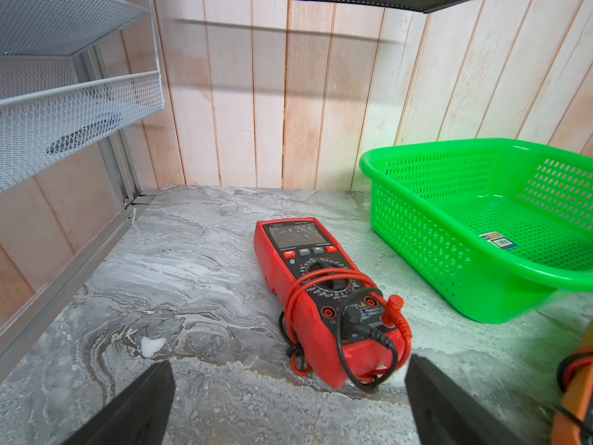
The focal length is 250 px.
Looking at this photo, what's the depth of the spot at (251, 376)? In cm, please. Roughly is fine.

20 centimeters

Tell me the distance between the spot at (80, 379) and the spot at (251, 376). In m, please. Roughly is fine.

0.13 meters

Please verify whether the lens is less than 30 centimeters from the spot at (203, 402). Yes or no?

Yes

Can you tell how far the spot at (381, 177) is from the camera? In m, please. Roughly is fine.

0.29 meters

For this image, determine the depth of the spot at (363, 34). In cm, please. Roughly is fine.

38 centimeters

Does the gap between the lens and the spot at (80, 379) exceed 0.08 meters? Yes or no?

Yes

